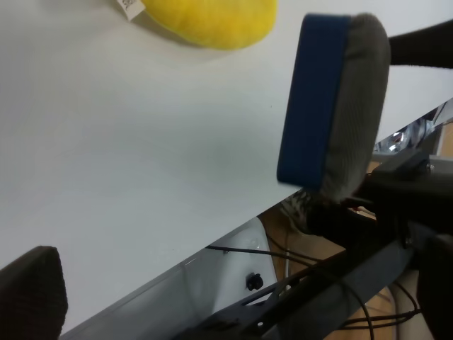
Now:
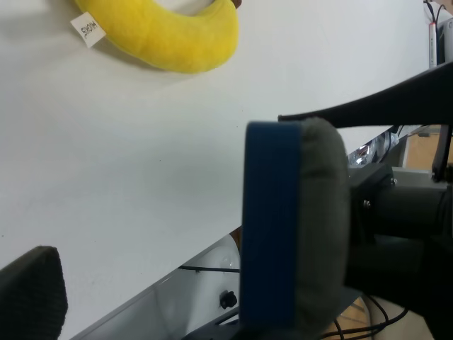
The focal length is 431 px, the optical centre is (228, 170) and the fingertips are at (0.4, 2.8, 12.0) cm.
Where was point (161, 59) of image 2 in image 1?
[198, 32]
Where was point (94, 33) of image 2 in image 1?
[135, 6]
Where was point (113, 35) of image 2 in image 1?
[153, 8]
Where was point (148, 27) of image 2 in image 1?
[187, 0]
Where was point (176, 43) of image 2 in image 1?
[214, 17]
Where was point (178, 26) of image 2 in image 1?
[217, 1]
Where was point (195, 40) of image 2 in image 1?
[234, 13]
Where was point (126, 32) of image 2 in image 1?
[165, 5]
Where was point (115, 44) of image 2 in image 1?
[154, 19]
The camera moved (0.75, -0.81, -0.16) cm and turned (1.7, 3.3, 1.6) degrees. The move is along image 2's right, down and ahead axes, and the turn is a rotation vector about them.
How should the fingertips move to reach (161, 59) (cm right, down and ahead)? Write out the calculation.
In image 1: (198, 32)
Lens distortion: small, but there's too little parallax to triangulate reliably
Estimated depth ≈ 34.4 cm
Right of the camera = (x − centre x) × depth ÷ focal length = (161 − 228) × 34.4 ÷ 431 = -5.3 cm
Down from the camera = (y − centre y) × depth ÷ focal length = (59 − 170) × 34.4 ÷ 431 = -8.9 cm
Offset = (right, down, depth) − fingertips = (-5.3, -8.9, 34.4) − (0.4, 2.8, 12.0) = (-5.7, -11.7, 22.4) cm
Between the fingers? no
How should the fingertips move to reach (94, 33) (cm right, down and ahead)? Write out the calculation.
In image 1: (135, 6)
Lens distortion: small
With the camera's turn undone = (135, 6) rotated by (-1.7, -3.3, -1.6) degrees = (105, 21)
Shift in y = 21 − 33 = -12 px
Pixels from centre = 21 − 170 = -149 px
Depth = (focal length × move down − pixels from centre × move ahead) ÷ shift = (431 × (-0.81) − (-149) × (-0.16)) ÷ (-12) = (-349.11 − 23.84) ÷ (-12) = -372.95 ÷ (-12) = 31.1 cm
Right of the camera = (x − centre x) × depth ÷ focal length = (94 − 228) × 31.1 ÷ 431 = -9.7 cm
Down from the camera = (y − centre y) × depth ÷ focal length = (33 − 170) × 31.1 ÷ 431 = -9.9 cm
Offset = (right, down, depth) − fingertips = (-9.7, -9.9, 31.1) − (0.4, 2.8, 12.0) = (-10.1, -12.7, 19.1) cm
Between the fingers? no
